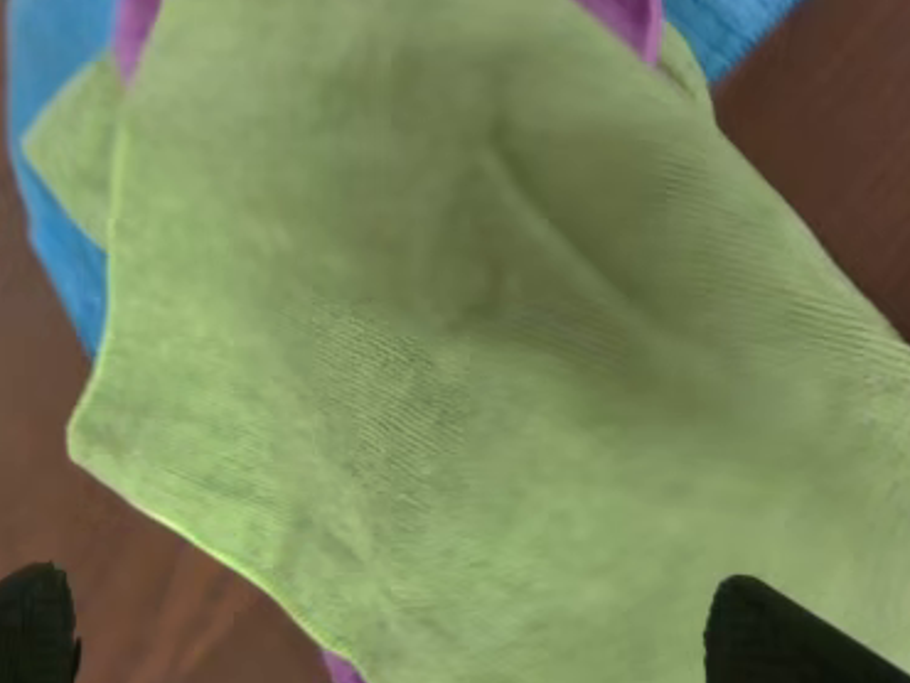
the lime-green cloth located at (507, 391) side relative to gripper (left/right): Right.
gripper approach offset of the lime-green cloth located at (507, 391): 140 mm.
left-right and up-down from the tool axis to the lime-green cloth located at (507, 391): 36 mm to the right, then 42 mm down.
